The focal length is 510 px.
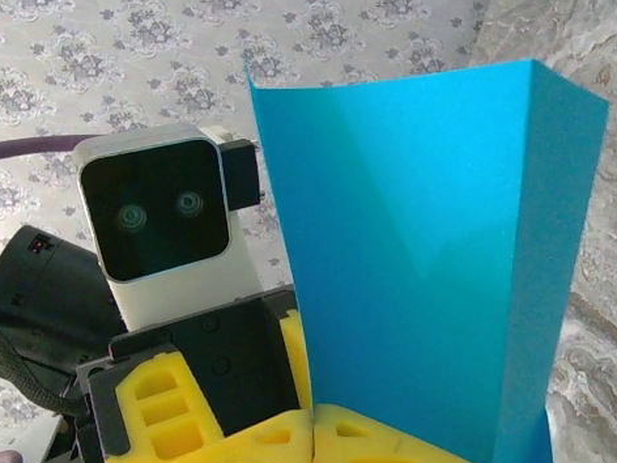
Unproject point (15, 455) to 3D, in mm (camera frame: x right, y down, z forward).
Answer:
(-171, 131, 292)

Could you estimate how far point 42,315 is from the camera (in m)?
0.21

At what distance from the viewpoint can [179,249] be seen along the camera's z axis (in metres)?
0.17

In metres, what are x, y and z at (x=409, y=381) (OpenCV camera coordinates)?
(0.020, 0.030, 0.102)

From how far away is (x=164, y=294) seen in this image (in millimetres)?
173

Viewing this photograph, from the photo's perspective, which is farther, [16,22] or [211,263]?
[16,22]

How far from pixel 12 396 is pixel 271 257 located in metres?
0.38

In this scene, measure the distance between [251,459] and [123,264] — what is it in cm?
10.7

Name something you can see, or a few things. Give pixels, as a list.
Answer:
- paper (437, 240)

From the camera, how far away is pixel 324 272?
3.91 inches

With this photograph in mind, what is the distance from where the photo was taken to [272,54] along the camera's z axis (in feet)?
1.97

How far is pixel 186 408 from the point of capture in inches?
4.96

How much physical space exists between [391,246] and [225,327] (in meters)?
0.09

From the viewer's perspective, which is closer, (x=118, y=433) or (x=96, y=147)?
(x=118, y=433)

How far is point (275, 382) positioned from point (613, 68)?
330 millimetres

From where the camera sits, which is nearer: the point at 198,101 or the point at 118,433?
the point at 118,433

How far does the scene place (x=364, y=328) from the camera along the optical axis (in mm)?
101

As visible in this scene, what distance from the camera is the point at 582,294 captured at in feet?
1.08
